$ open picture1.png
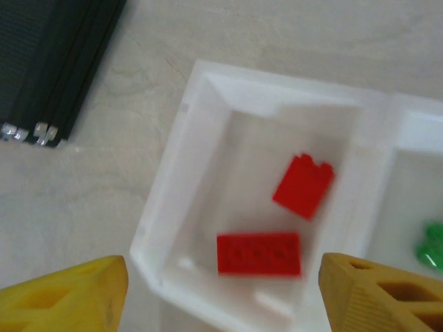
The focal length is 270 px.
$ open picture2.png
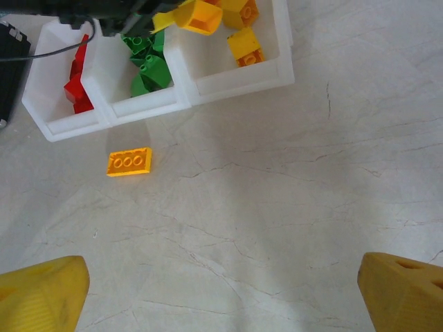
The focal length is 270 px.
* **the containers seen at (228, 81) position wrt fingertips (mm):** 9 right, 25 up and 240 forward
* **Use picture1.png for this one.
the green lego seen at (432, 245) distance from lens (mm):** 177
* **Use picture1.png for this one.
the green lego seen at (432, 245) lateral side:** right
